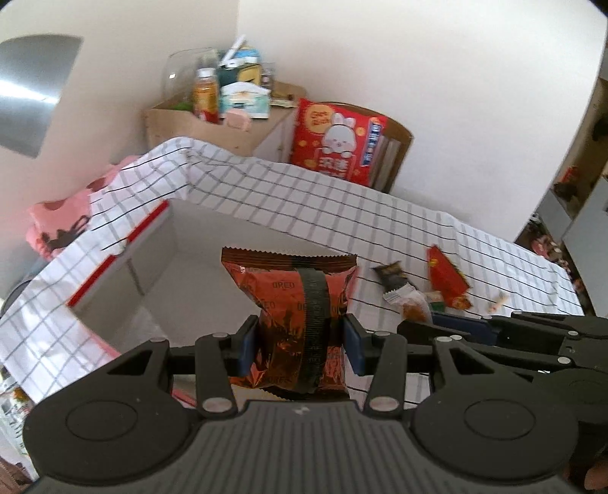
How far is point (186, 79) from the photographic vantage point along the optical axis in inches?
24.06

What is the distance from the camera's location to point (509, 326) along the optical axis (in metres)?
0.138

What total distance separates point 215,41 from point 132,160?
597mm

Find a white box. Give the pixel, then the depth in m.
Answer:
(152, 281), 0.382 m

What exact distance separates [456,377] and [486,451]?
3.0 cm

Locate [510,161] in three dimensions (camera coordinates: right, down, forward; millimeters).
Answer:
(965, -422, 995)

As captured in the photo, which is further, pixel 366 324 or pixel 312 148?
pixel 312 148

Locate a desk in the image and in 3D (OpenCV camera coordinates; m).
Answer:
(342, 212), at (0.084, -0.083, 0.574)

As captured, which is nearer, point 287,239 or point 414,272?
point 287,239

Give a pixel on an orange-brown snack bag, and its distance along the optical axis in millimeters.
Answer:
(292,296), 140 millimeters

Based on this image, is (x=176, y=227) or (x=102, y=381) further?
(x=176, y=227)

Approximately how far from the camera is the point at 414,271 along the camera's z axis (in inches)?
19.29

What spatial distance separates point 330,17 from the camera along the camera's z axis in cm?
81.9

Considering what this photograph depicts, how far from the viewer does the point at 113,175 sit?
0.558 meters

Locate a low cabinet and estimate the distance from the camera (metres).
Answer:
(213, 126), 0.641 metres

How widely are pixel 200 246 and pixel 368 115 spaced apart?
3.070 feet

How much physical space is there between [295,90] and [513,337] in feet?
3.811

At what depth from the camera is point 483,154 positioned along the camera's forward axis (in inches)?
40.32

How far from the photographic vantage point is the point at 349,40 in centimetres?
87.6

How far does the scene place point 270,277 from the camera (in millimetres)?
149

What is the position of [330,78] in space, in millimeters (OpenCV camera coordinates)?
(120, -719, 1007)
